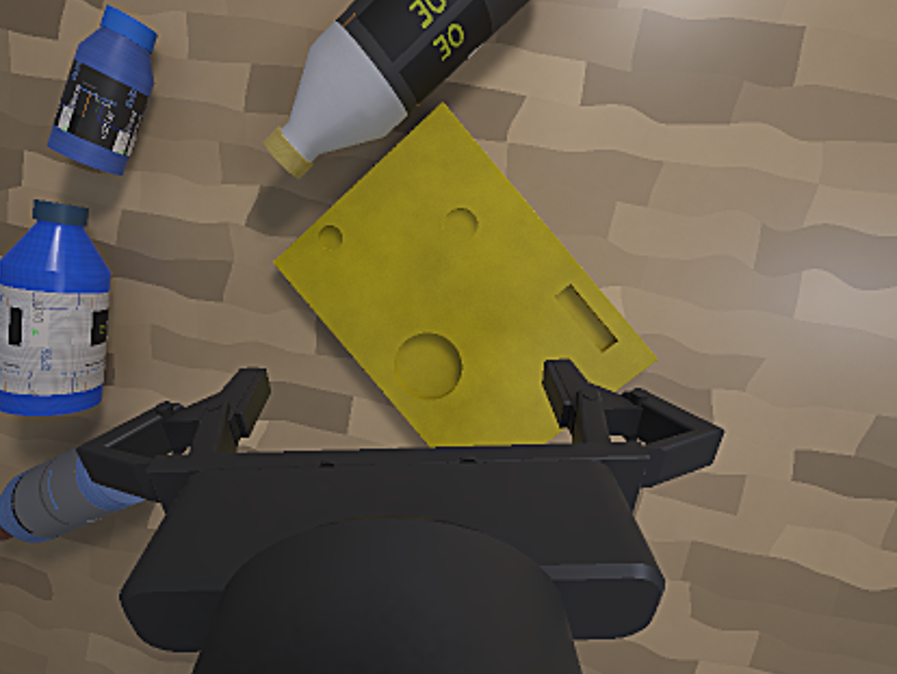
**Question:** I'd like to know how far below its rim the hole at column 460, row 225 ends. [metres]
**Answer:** 0.004

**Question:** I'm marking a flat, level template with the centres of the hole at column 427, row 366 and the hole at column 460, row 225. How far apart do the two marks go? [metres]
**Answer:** 0.099

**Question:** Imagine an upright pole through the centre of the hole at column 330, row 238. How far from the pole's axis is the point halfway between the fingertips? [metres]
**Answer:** 0.098

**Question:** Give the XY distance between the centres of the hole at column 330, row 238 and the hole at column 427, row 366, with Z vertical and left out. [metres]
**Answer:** 0.112

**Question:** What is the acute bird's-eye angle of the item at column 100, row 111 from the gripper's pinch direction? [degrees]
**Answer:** 63

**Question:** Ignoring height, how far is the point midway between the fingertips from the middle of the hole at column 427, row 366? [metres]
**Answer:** 0.031

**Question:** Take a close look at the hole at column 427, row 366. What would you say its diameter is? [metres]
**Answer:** 0.048

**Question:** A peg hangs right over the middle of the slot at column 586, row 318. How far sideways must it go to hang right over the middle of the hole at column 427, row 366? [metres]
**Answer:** 0.111

